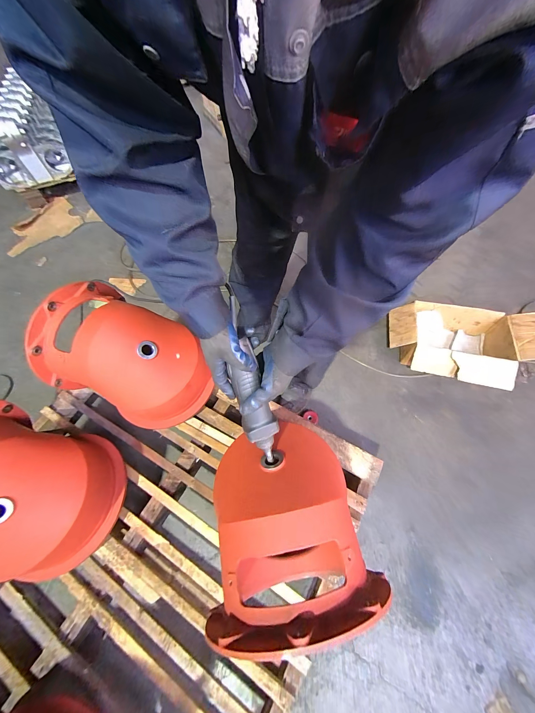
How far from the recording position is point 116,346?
2.219ft

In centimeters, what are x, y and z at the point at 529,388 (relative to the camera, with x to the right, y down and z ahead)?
(105.7, 12.7, 101.9)

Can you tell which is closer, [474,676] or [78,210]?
[474,676]

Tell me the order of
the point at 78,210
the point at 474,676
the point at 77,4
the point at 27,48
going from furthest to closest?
1. the point at 78,210
2. the point at 474,676
3. the point at 27,48
4. the point at 77,4

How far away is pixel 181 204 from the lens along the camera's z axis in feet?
1.05

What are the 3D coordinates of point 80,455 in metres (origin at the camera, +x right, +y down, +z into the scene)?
(-0.508, 0.269, 0.688)

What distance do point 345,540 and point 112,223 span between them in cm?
60.1

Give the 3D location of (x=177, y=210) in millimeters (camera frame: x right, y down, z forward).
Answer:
(-114, -185, 319)

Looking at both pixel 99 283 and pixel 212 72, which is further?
pixel 99 283

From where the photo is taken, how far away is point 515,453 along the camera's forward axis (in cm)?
91.9

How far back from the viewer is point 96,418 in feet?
2.99

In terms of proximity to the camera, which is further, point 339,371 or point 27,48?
point 339,371

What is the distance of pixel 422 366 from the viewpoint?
3.257 ft

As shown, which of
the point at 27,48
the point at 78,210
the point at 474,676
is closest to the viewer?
the point at 27,48

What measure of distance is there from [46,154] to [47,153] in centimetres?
1.4

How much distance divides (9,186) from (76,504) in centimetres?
208.5

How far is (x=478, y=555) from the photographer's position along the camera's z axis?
76.3 cm

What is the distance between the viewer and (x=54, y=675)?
609mm

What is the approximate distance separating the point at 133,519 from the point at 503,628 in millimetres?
1073

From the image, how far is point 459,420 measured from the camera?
0.98 m

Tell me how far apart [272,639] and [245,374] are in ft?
1.26

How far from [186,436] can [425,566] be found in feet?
2.75

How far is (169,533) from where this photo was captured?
0.83 metres
